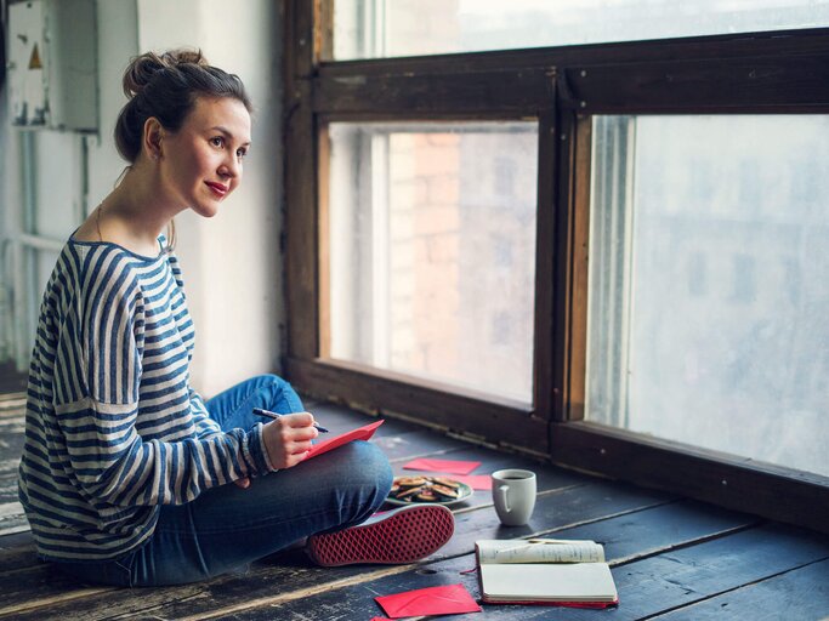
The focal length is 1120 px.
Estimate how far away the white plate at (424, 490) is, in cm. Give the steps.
Endpoints: (390, 491), (473, 491)
Physical size ≈ 19.0 cm
Size in pixels = 473 - 390 = 83 px
Depth = focal length · physical size / size in pixels = 1120 · 19.0 / 83 = 256.4 cm
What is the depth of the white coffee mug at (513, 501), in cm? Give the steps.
Endpoints: (513, 468), (513, 527)
Physical size ≈ 12.6 cm
Size in pixels = 527 - 468 = 59 px
Depth = focal length · physical size / size in pixels = 1120 · 12.6 / 59 = 239.2 cm
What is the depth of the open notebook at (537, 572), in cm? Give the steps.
Endpoints: (477, 570), (611, 573)
Physical size ≈ 25.6 cm
Size in pixels = √((611 - 477)² + (573 - 570)²) = 134 px
Depth = focal length · physical size / size in pixels = 1120 · 25.6 / 134 = 214.0 cm
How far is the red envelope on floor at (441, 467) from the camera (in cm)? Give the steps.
Endpoints: (405, 463), (476, 468)
Physical size ≈ 18.3 cm
Size in pixels = √((476 - 405)² + (468 - 463)²) = 71 px
Depth = focal length · physical size / size in pixels = 1120 · 18.3 / 71 = 288.7 cm
